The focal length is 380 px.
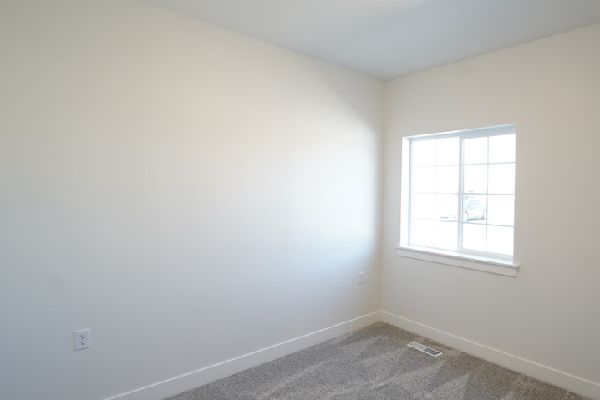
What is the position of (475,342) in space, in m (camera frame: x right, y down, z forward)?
(1.48, 1.20, 3.01)

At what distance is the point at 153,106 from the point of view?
2541 millimetres

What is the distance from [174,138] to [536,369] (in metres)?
3.07

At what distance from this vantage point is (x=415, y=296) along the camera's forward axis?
11.6ft

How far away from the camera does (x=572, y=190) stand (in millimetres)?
2417

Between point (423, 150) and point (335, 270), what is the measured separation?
147 centimetres

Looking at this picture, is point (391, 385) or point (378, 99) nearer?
point (391, 385)

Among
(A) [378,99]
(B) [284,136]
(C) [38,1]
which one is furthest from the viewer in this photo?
(A) [378,99]

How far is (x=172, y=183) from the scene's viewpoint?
263 cm

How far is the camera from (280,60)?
3.09 meters

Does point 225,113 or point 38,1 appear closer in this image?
point 38,1

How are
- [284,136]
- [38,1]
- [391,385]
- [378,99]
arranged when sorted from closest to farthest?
[38,1] < [391,385] < [284,136] < [378,99]

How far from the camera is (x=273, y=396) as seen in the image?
2.56m

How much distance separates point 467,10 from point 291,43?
1354mm

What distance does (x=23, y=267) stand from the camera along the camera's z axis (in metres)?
2.19

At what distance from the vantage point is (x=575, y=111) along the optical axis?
239 cm

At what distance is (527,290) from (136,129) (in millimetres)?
2960

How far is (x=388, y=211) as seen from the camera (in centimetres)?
383

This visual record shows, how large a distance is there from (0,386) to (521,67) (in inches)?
150

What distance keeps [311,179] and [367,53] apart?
117cm

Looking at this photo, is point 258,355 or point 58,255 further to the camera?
point 258,355

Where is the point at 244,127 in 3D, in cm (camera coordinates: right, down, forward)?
(-40, -55, 293)

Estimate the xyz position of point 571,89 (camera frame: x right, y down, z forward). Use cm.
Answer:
(191, -78, 241)
